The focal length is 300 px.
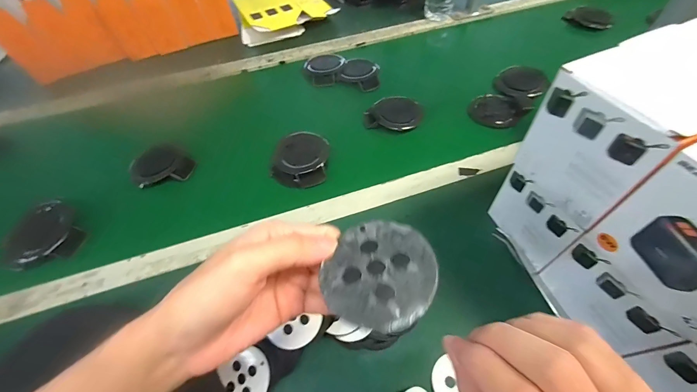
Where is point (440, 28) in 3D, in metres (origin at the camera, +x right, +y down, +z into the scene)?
(0.226, -0.413, 0.745)

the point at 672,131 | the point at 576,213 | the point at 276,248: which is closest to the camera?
the point at 276,248

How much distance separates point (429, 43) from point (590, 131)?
63.5 cm

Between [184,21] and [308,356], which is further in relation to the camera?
[184,21]

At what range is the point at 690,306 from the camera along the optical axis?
21.2 centimetres

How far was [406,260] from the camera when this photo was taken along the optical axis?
0.162 meters

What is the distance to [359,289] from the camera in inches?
6.15

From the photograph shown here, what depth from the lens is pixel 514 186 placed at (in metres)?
0.348

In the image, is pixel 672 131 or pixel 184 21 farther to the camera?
pixel 184 21

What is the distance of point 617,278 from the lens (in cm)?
26.1

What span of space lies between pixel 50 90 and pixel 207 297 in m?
0.827

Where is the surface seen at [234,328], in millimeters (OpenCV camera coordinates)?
(-65, 75, 172)

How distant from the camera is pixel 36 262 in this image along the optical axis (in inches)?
16.35

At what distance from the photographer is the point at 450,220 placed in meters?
0.409

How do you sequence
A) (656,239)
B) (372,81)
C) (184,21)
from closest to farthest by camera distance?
(656,239) → (372,81) → (184,21)

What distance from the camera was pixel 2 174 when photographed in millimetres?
613

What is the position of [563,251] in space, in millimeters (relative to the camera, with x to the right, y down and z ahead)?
(221, 57, 311)

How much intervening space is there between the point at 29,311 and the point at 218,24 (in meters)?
0.647

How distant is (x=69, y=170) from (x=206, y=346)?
811mm

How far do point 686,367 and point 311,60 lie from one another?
683mm

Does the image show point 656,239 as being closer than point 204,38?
Yes

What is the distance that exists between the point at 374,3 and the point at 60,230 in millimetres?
797

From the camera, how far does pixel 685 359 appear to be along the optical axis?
0.750 ft
